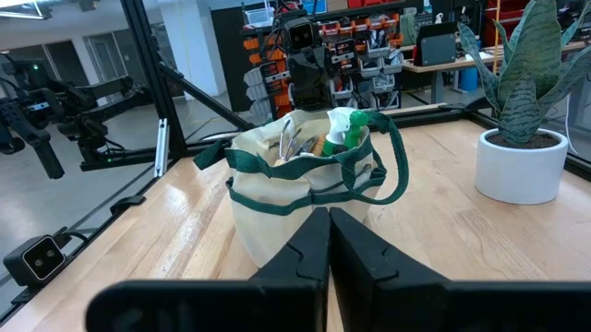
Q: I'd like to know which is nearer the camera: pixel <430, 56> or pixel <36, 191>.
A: pixel <430, 56>
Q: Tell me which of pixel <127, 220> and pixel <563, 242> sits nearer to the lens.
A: pixel <563, 242>
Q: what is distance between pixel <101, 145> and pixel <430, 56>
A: about 2.144 m
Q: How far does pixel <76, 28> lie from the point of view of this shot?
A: about 4.561 m
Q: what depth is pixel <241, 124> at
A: about 0.745 m
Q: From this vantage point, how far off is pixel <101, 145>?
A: about 0.791 m
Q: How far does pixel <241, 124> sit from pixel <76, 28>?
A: about 5.423 m
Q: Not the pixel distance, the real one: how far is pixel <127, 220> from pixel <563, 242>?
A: about 0.596 m
